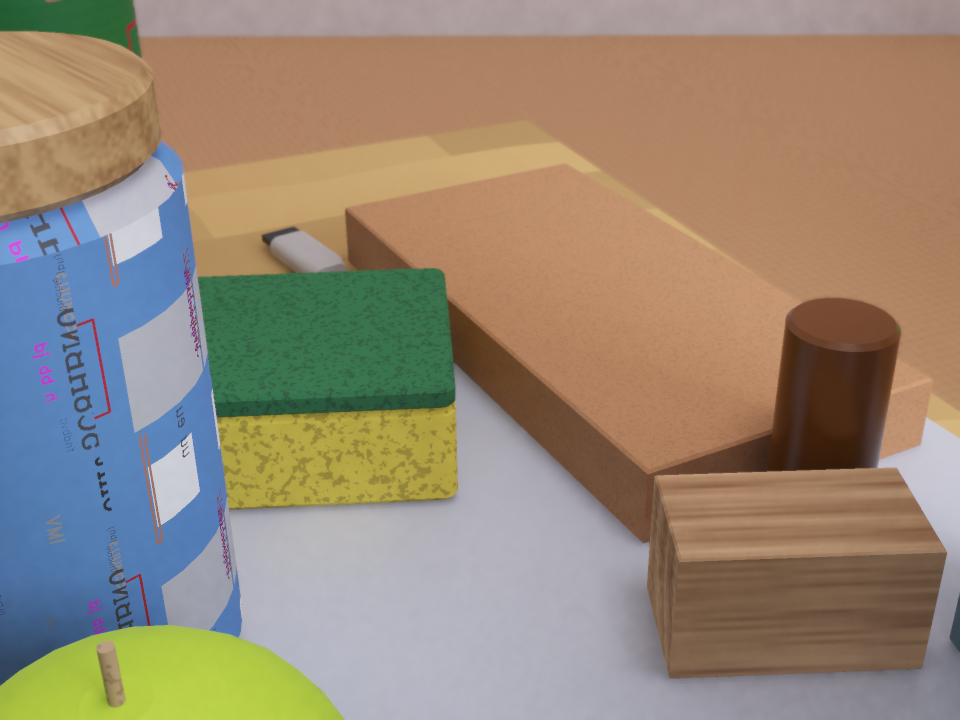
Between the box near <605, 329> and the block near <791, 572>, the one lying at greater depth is the box.
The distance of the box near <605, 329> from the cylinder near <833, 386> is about 10 cm.
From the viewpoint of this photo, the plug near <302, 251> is 46 cm away.
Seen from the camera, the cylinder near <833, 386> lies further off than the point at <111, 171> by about 7 cm.
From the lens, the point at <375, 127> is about 270 cm away.
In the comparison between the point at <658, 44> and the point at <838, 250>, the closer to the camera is the point at <838, 250>.
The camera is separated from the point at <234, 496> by 33 cm.
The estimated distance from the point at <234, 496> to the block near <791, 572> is 15 cm.
